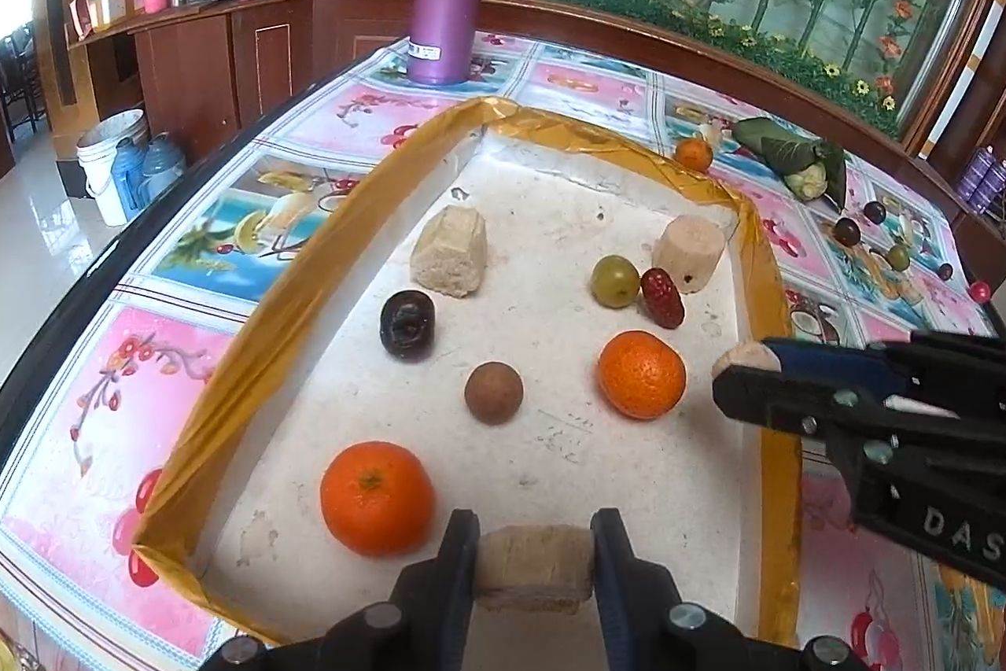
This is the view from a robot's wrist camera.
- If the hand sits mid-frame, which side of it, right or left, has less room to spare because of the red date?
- right
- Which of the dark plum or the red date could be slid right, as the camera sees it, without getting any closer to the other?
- the red date
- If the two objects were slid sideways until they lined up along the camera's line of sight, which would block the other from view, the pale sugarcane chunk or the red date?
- the pale sugarcane chunk
